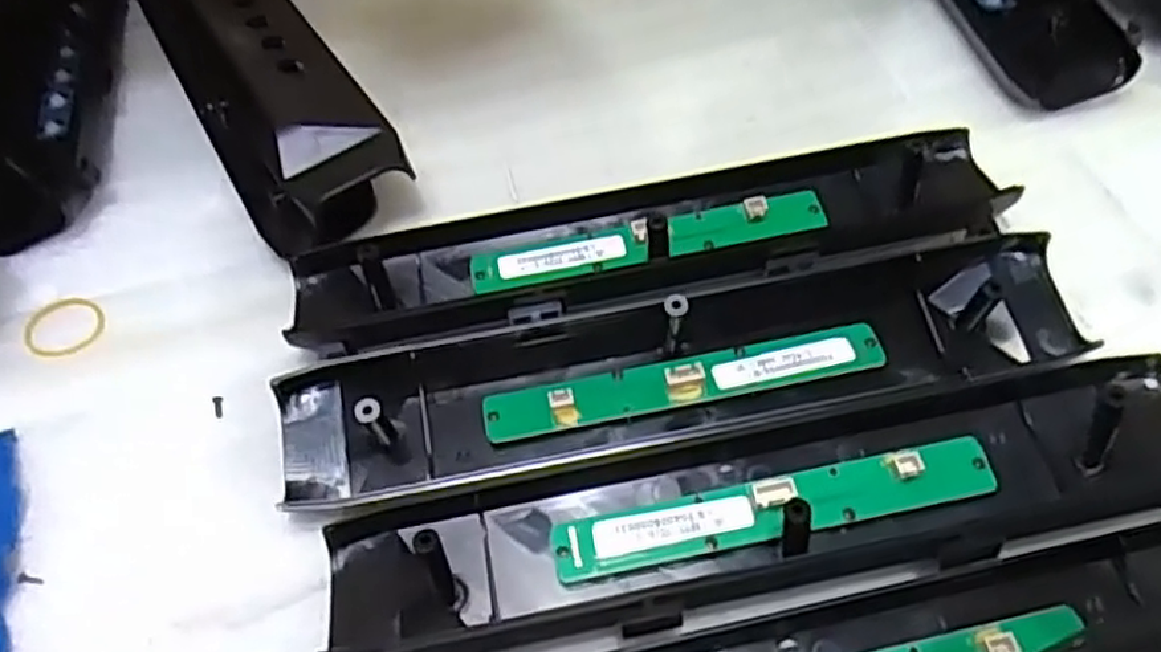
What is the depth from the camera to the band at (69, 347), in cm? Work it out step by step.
Edge pixels: (23, 341), (106, 316)
Physical size across the line of sight: about 3.4 cm
Size in pixels = sqrt((106 - 23)^2 + (341 - 316)^2) = 87 px
Focal length: about 920 px
Depth = focal length * physical size / size in pixels = 920 * 3.4 / 87 = 36.0 cm
